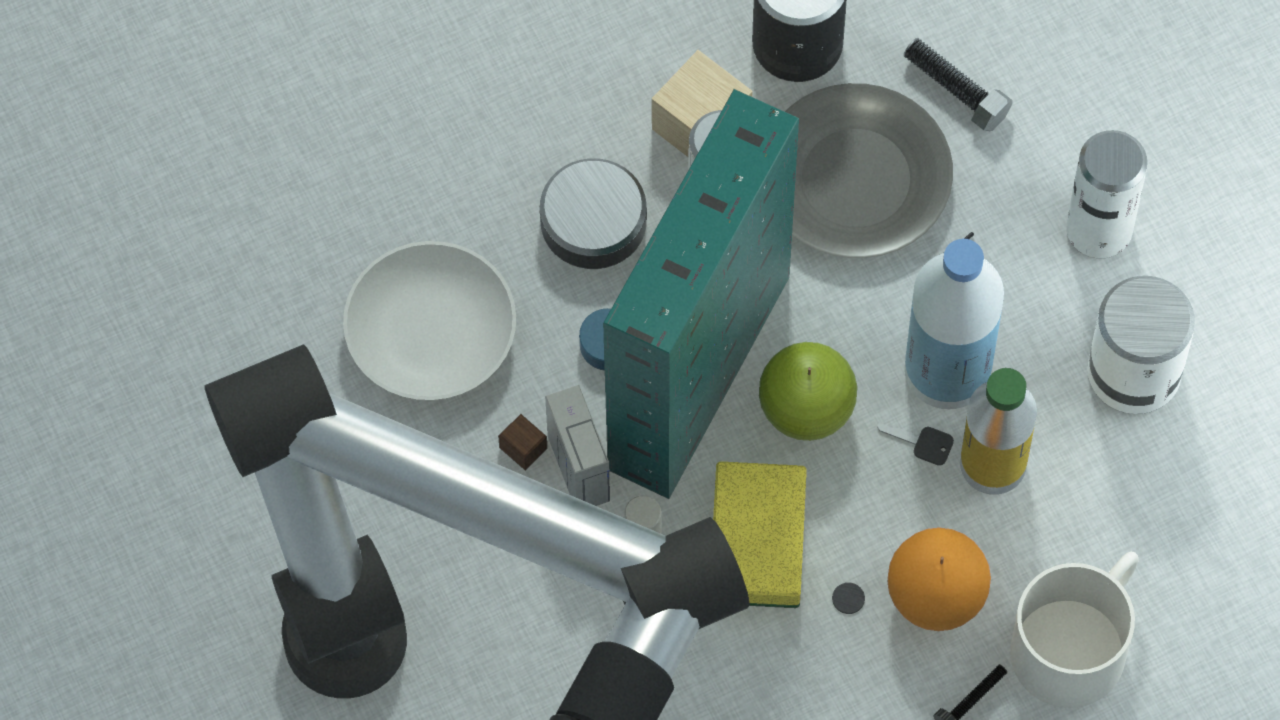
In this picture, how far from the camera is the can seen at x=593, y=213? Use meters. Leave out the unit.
3.76
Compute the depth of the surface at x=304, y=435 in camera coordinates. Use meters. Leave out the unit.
3.42
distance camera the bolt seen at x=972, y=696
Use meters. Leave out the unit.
3.62
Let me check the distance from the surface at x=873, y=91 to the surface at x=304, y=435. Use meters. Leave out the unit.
0.65
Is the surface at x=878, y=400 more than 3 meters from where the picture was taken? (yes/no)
yes
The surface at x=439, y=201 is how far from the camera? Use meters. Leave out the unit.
3.80
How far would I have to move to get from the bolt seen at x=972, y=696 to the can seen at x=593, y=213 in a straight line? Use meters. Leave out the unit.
0.49
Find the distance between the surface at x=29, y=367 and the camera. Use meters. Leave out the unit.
3.75
